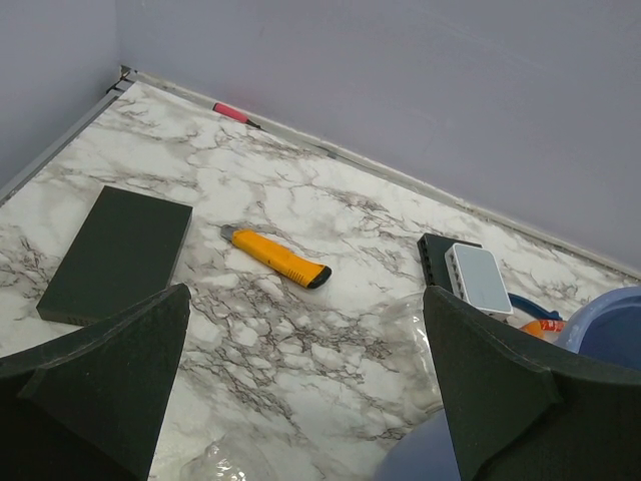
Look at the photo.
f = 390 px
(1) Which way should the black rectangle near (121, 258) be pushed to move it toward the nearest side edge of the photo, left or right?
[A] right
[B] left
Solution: B
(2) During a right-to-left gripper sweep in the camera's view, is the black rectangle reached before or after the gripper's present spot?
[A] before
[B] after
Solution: B
